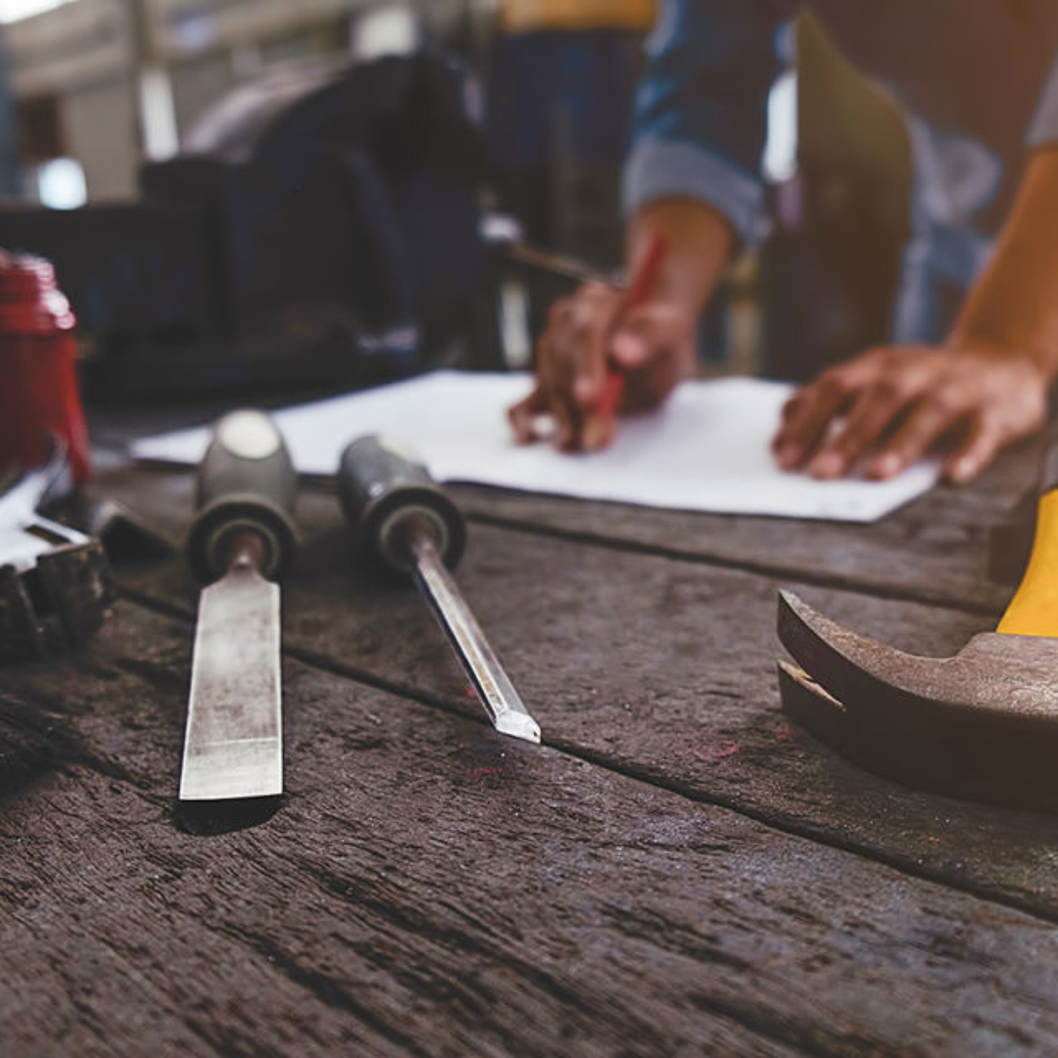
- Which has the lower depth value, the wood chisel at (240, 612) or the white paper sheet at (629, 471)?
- The wood chisel.
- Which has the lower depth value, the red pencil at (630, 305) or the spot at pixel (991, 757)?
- The spot at pixel (991, 757).
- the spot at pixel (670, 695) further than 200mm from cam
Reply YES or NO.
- YES.
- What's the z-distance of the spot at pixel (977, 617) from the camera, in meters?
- 0.608m.
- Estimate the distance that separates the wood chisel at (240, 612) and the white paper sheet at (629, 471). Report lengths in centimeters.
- 29.3cm.
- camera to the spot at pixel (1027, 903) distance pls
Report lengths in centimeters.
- 46.6cm.
